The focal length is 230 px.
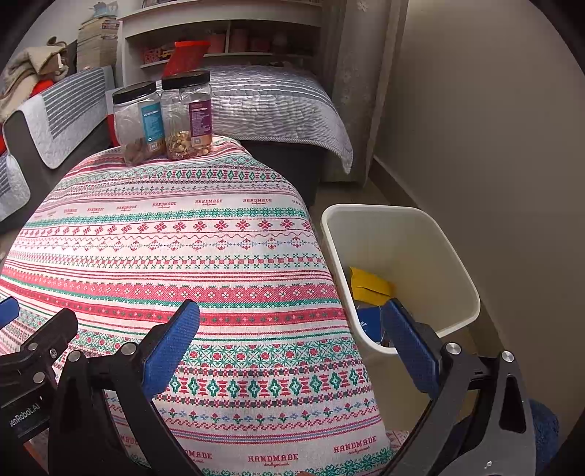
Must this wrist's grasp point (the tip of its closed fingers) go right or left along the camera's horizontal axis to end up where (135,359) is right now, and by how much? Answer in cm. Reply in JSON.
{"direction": "left", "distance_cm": 5.7}

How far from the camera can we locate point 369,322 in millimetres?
315

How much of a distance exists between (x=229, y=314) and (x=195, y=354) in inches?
2.12

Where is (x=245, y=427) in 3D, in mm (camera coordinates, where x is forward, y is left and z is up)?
(133, 39, -154)

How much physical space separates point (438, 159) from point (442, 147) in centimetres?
4.1

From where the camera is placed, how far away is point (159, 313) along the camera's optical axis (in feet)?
0.620

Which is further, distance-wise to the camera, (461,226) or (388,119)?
(388,119)

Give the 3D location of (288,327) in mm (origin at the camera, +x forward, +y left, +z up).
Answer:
(202, 4, -84)

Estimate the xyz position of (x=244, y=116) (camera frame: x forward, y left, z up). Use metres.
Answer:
(0.421, 0.102, 0.261)

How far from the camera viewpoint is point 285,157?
52.1 centimetres

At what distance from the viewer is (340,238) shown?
364 millimetres

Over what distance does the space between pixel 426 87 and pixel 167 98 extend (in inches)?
29.19

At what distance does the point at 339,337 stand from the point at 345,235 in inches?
7.71

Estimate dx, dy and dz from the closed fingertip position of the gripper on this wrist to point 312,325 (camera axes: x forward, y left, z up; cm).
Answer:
(7.5, -1.8, -4.6)

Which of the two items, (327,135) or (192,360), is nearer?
(192,360)

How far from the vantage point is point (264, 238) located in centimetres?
27.2

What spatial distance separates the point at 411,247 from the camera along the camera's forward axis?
0.386 m

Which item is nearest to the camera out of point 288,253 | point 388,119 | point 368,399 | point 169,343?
point 169,343

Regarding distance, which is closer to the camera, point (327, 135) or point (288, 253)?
point (288, 253)

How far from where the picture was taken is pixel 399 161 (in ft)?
2.437

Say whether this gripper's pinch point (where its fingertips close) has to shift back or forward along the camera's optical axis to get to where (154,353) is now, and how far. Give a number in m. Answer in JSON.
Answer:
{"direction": "back", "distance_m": 0.067}

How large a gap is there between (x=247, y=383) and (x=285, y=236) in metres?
0.173

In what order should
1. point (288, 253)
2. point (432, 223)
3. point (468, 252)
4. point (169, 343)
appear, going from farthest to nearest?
point (468, 252) > point (432, 223) > point (288, 253) > point (169, 343)

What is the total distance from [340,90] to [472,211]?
1.680 feet

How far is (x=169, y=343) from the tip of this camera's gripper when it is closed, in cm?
7.6

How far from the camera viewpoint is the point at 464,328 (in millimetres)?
480

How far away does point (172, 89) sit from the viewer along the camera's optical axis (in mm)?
279
